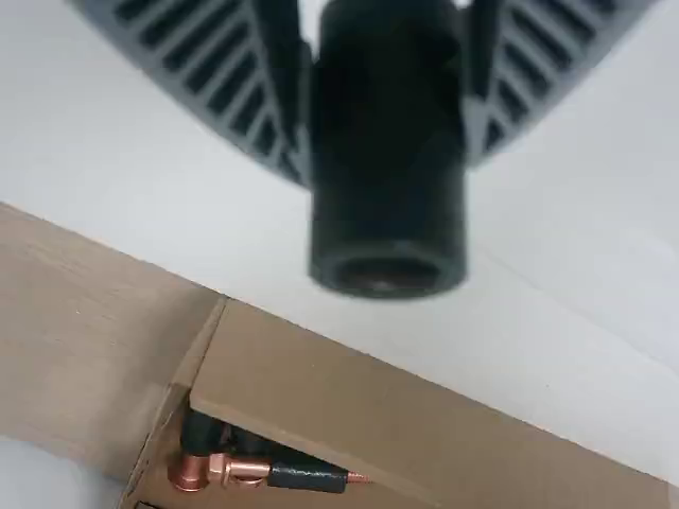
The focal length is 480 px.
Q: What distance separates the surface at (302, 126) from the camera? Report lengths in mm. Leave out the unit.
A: 89
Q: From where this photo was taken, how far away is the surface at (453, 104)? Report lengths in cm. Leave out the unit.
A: 8.4
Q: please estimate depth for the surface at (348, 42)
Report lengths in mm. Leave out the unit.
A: 85
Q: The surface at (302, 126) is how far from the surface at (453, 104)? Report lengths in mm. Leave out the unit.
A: 27
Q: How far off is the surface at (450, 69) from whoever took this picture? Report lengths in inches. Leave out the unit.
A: 3.3
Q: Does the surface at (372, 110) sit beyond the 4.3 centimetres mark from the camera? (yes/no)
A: Yes.
